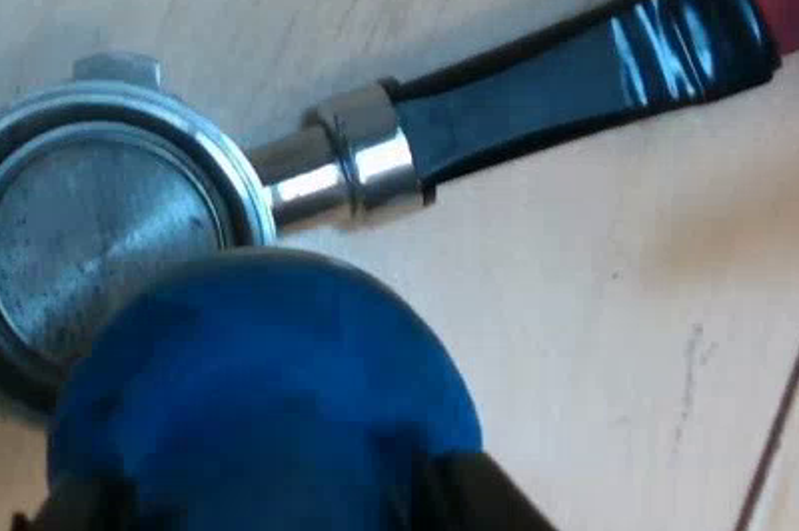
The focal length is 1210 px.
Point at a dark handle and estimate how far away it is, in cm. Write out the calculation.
Position in the image: (688, 40)
Edges: (408, 139), (760, 12)
Span in the image = √((760 - 408)² + (139 - 12)²) = 374 px
True span ≈ 6.9 cm
Depth = focal length · true span / span in the image = 1210 · 6.9 / 374 = 22.3 cm
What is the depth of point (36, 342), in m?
0.216
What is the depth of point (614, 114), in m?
0.225
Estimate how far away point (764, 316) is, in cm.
25.1
